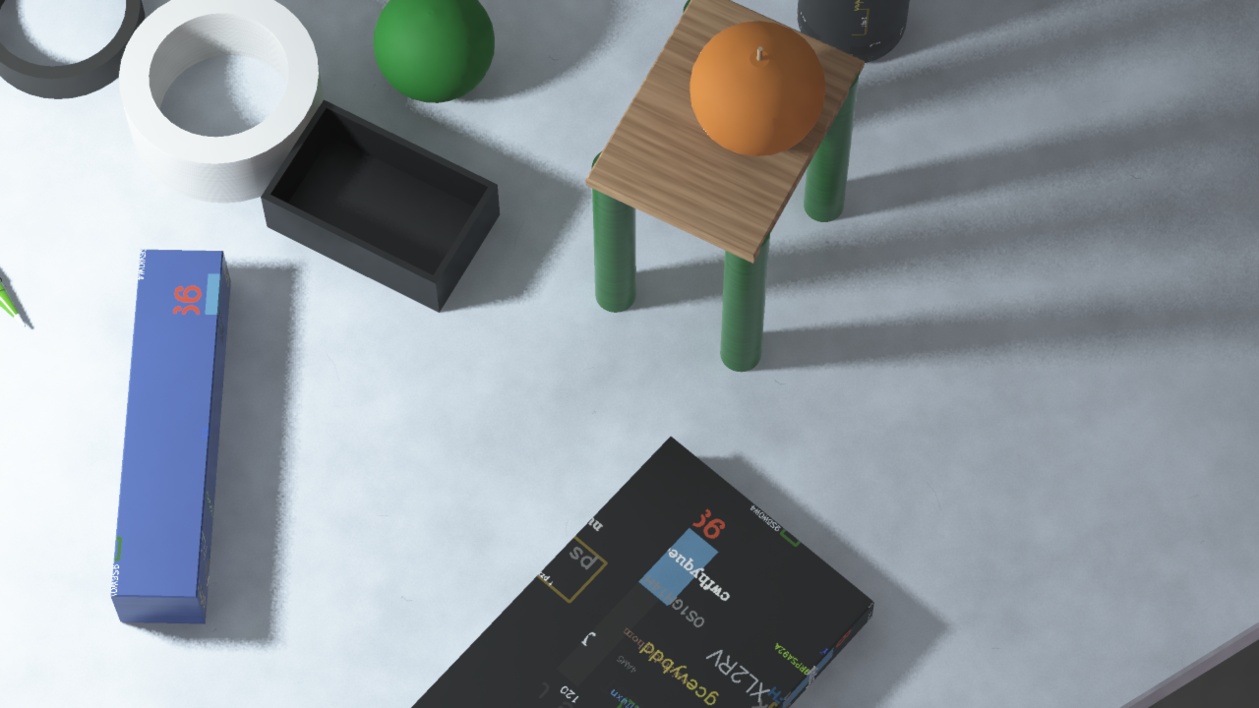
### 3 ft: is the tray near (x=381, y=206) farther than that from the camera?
yes

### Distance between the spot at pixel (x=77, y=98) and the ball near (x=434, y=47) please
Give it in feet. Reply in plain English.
My estimate is 0.7 ft.

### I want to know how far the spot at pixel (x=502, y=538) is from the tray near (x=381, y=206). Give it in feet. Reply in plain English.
Straight line: 0.7 ft.

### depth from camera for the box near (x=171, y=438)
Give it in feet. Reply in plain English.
The camera is 6.3 ft from the box near (x=171, y=438).

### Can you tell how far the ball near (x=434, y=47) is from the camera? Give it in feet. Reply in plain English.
That's 6.5 ft.

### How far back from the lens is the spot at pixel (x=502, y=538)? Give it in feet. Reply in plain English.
Roughly 6.4 ft from the viewpoint.

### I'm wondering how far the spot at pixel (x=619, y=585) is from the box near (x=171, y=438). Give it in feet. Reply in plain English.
Straight line: 0.8 ft.

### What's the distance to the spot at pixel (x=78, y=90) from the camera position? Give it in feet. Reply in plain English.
It's roughly 6.7 ft from the lens.

